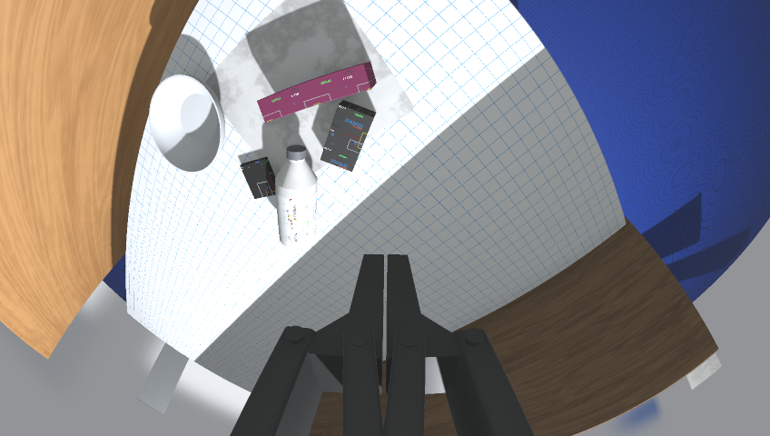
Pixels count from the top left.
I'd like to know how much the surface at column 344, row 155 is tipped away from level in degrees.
0°
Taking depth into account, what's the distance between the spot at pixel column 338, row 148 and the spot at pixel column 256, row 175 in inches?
6.5 inches
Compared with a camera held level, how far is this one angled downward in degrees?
56°
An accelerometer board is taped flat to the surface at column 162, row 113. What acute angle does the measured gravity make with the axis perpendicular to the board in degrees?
49°
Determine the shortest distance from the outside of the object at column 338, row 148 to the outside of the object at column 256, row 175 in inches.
4.0 inches
